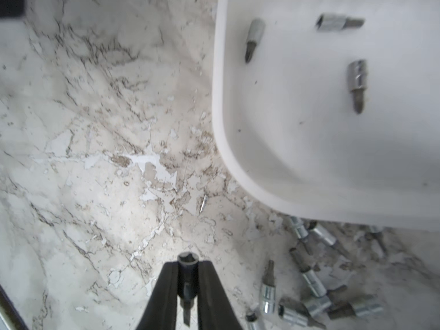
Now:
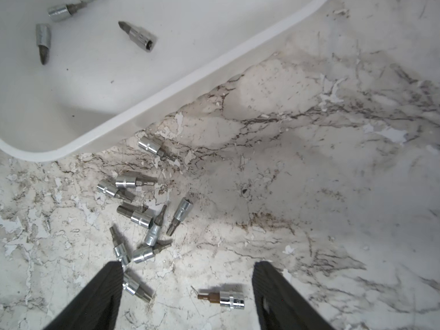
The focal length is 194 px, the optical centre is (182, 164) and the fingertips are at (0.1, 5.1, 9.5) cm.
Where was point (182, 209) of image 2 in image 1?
[370, 308]
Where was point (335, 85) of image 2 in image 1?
out of view
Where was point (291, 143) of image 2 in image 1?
out of view
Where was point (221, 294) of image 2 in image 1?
out of view
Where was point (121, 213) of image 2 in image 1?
[296, 258]
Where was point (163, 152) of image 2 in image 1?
[372, 232]
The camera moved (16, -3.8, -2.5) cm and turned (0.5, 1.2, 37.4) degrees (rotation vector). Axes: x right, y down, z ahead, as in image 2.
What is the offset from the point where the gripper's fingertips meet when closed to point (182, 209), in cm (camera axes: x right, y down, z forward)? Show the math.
Same point in image 1: (370, 308)
Lens distortion: small
With the camera's turn undone = (370, 308) rotated by (-0.5, -1.2, -37.4) degrees = (411, 167)
Parallax in x = 411 − 182 = 229 px
Pixels from centre = 411 − 182 = 229 px
Depth = (focal length × move right − pixels from centre × move ahead) / parallax = (194 × 16 − 229 × (-2.5)) / 229 = (3104 − (-572.5)) / 229 = 3676.5 / 229 = 16.1 cm
Right of the camera ≈ 0.0 cm
Down from the camera ≈ 3.5 cm
From the fingertips = (right, down, depth) − fingertips = (0.0, 3.5, 16.1) − (0.1, 5.1, 9.5) = (-0.1, -1.6, 6.6) cm
If I closed now, would that point be between the fingertips? no
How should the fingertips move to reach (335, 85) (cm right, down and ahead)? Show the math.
Same point in image 1: out of view, so can't triangulate
Depth ≈ 16.1 cm
Right of the camera ≈ 12.7 cm
Down from the camera ≈ -6.1 cm
From the fingertips = (right, down, depth) − fingertips = (12.7, -6.1, 16.1) − (0.1, 5.1, 9.5) = (12.6, -11.2, 6.6) cm
If I closed now, would that point be between the fingertips? no
